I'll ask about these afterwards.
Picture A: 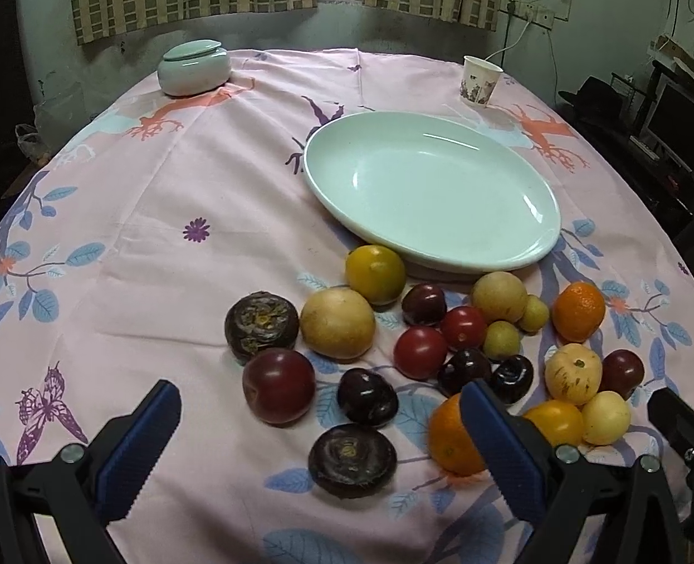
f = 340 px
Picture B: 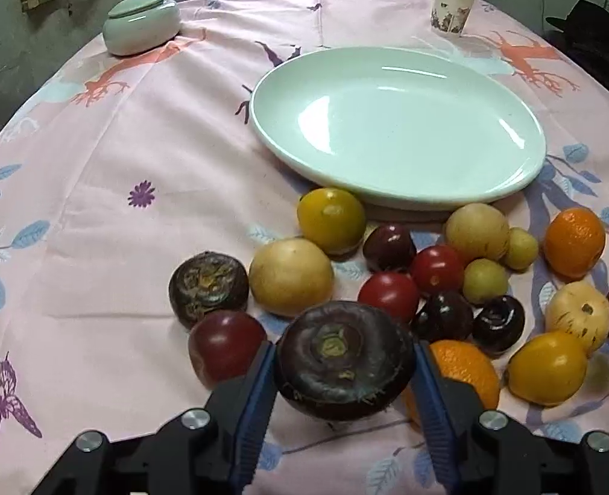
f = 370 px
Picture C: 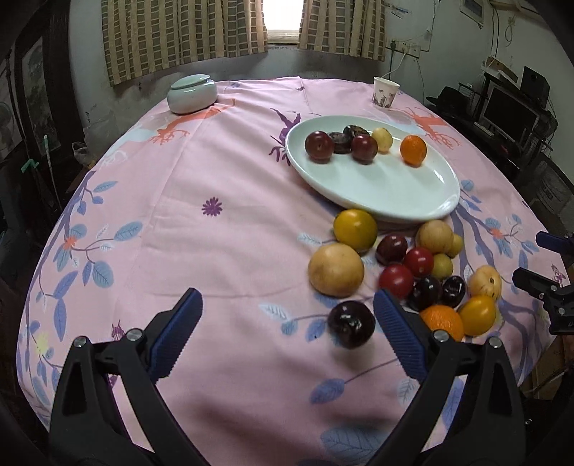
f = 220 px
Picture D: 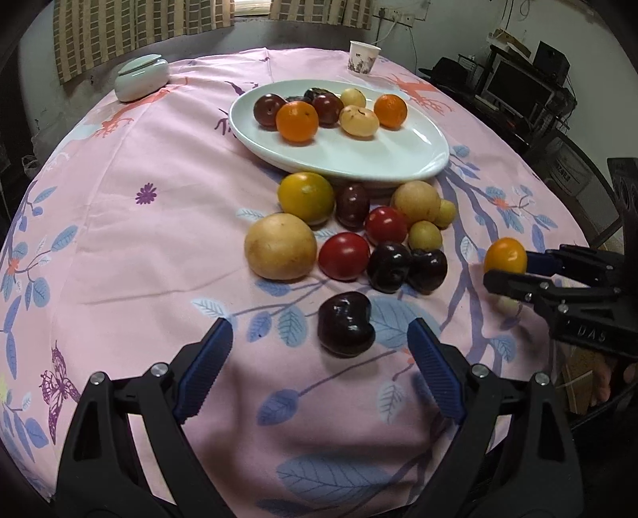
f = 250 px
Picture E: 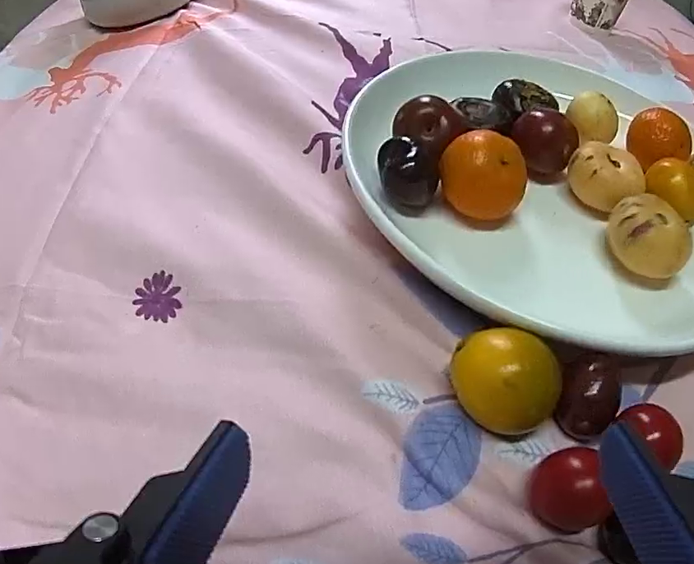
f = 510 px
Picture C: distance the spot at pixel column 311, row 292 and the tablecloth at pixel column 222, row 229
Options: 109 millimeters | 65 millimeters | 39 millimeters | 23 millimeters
109 millimeters
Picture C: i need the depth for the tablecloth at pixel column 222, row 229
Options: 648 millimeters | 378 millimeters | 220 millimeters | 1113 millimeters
220 millimeters
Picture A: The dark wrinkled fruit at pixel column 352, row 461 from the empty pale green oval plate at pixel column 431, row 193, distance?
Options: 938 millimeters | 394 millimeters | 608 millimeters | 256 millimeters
256 millimeters
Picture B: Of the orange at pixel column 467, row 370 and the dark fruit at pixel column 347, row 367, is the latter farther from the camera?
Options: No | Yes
No
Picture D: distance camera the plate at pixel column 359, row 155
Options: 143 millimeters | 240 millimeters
240 millimeters
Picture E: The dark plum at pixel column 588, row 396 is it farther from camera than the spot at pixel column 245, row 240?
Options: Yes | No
No
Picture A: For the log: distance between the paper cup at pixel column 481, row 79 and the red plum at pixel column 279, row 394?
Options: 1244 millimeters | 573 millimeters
573 millimeters
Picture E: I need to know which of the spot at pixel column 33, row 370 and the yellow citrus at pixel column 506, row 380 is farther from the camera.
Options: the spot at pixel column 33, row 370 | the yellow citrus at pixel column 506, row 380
the spot at pixel column 33, row 370
